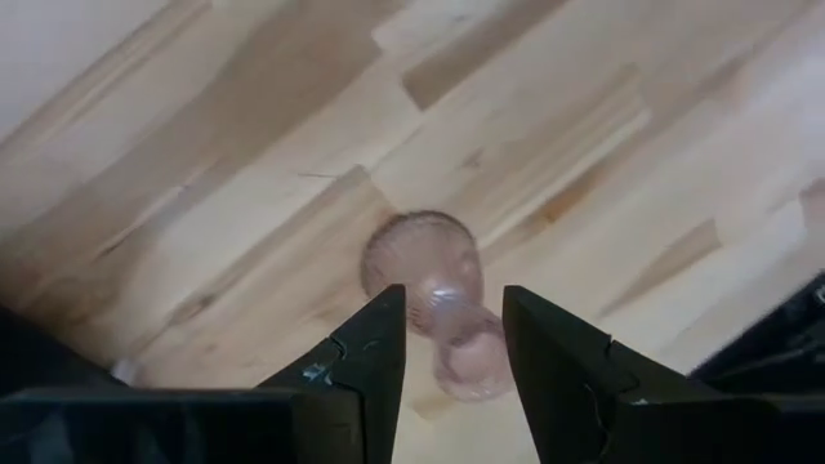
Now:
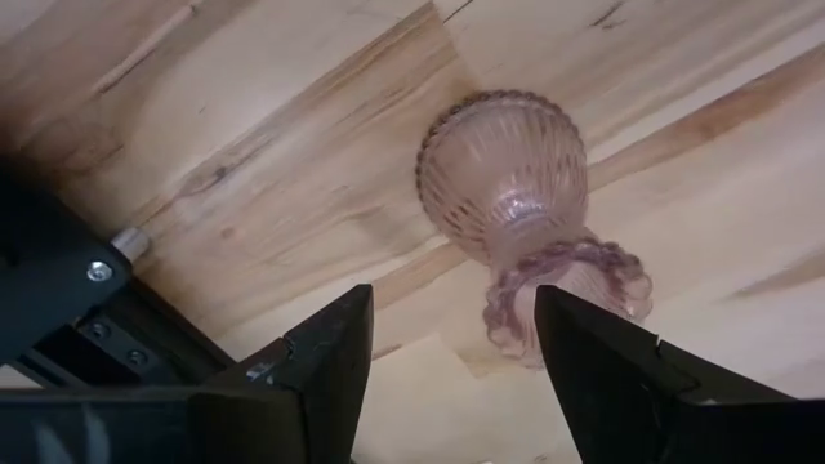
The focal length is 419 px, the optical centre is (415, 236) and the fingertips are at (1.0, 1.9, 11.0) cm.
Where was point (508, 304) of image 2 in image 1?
[447, 364]
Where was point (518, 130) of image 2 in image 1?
[430, 239]
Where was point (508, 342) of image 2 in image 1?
[452, 388]
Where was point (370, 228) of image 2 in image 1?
[331, 323]
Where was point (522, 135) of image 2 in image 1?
[433, 242]
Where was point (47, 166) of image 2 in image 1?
[48, 319]
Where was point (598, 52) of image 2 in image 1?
[471, 180]
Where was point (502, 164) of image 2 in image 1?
[423, 264]
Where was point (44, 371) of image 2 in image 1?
out of view
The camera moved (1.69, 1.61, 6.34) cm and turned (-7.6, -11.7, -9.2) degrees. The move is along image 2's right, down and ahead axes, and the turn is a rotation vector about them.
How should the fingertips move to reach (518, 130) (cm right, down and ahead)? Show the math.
Same point in image 1: (430, 239)
Lens distortion: small
Without the rotation = (430, 239) rotated by (7.6, 11.7, 9.2) degrees = (522, 192)
Shift in y = 192 − 130 = 62 px
Pixels from centre = 192 − 236 = -44 px
Depth = (focal length × move down − pixels from centre × move ahead) / shift = (419 × 1.61 − (-44) × 6.34) / 62 = (674.59 − (-278.96)) / 62 = 953.55 / 62 = 15.4 cm
Right of the camera = (x − centre x) × depth / focal length = (518 − 415) × 15.4 / 419 = 3.8 cm
Down from the camera = (y − centre y) × depth / focal length = (130 − 236) × 15.4 / 419 = -3.9 cm
Offset = (right, down, depth) − fingertips = (3.8, -3.9, 15.4) − (1.0, 1.9, 11.0) = (2.8, -5.8, 4.4) cm
Would the fingertips close on that exact spot? no
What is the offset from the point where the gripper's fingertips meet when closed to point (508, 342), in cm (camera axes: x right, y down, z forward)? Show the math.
Same point in image 1: (452, 388)
Lens distortion: small
Without the rotation = (452, 388) rotated by (7.6, 11.7, 9.2) degrees = (517, 342)
Shift in x = 517 − 508 = 9 px, too small to triangulate
Depth ≈ 11.5 cm
Right of the camera = (x − centre x) × depth / focal length = (508 − 415) × 11.5 / 419 = 2.6 cm
Down from the camera = (y − centre y) × depth / focal length = (342 − 236) × 11.5 / 419 = 2.9 cm
Offset = (right, down, depth) − fingertips = (2.6, 2.9, 11.5) − (1.0, 1.9, 11.0) = (1.6, 1.0, 0.5) cm
Would the fingertips close on that exact spot? maybe
